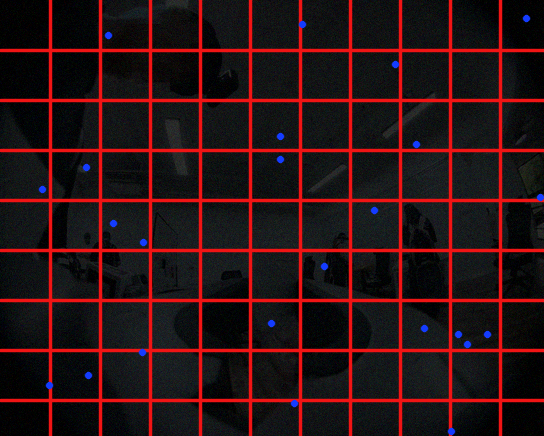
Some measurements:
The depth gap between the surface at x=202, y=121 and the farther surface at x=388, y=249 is 33 cm.
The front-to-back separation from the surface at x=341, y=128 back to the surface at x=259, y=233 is 126 cm.
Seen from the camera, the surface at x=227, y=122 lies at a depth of 206 cm.
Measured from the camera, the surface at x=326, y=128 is 232 cm away.
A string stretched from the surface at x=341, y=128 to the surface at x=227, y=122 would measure 237 cm.
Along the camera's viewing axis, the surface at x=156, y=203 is 266 cm out.
